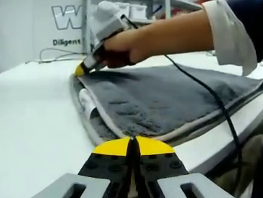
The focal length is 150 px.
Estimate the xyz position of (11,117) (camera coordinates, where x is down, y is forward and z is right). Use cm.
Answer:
(3.4, 16.4, -16.4)

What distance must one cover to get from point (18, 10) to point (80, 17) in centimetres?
120.9

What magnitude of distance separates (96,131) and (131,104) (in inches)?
2.28

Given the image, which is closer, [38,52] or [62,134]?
[62,134]

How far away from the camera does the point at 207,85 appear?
0.254m

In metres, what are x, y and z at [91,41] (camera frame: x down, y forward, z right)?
(-0.977, 2.445, -0.699)

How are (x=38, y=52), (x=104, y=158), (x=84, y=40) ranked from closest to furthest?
1. (x=104, y=158)
2. (x=38, y=52)
3. (x=84, y=40)

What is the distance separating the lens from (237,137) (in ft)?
0.431

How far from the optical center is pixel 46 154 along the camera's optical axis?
0.372 ft

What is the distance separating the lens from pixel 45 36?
2246 mm

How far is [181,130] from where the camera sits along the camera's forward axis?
0.140 metres

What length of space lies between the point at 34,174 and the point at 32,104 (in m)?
0.156

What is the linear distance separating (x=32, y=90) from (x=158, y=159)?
306 mm

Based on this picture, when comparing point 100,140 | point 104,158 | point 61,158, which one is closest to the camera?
point 104,158

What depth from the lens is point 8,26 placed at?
171.0 cm

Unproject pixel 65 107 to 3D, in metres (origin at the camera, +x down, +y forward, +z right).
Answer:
(0.015, 0.211, -0.096)

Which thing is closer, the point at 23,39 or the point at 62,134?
the point at 62,134

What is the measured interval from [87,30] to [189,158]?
2.329 m

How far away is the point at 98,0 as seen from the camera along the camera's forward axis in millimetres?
2382

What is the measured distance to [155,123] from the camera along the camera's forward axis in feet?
0.493

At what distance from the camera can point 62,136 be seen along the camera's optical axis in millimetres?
143

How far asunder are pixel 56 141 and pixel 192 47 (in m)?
0.242

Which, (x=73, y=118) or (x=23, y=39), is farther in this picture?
(x=23, y=39)
